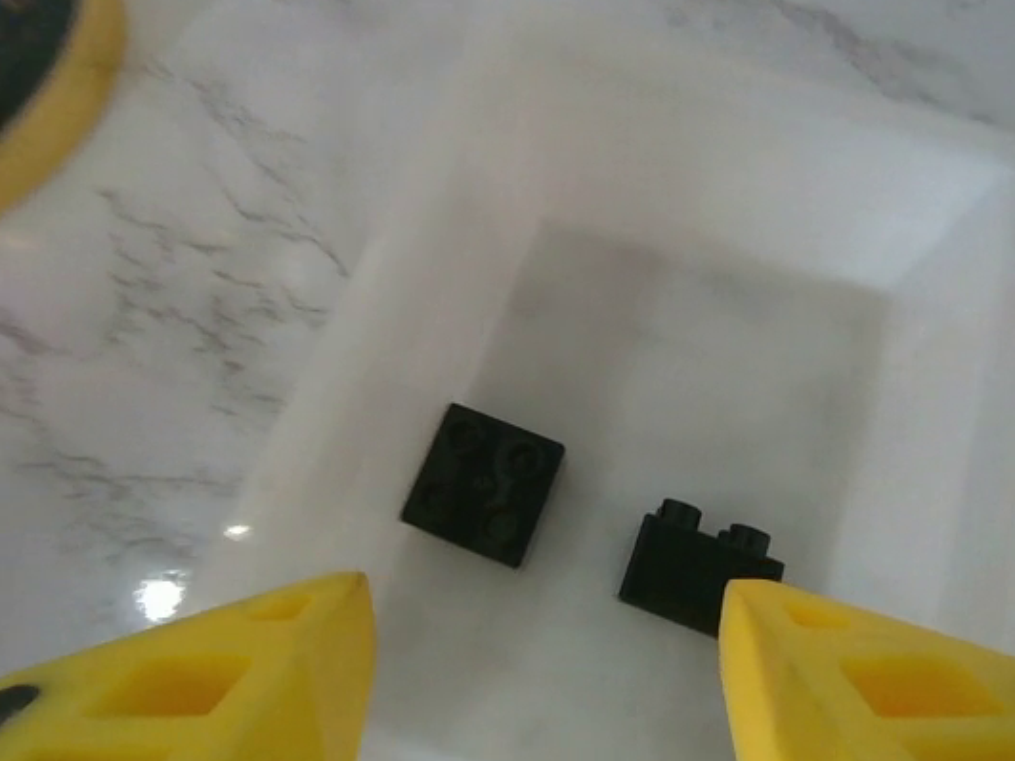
The true width of the square black lego at (x=478, y=496) is 31 millimeters.
The range from the camera to the square black lego at (x=478, y=496) is 182 millimeters.
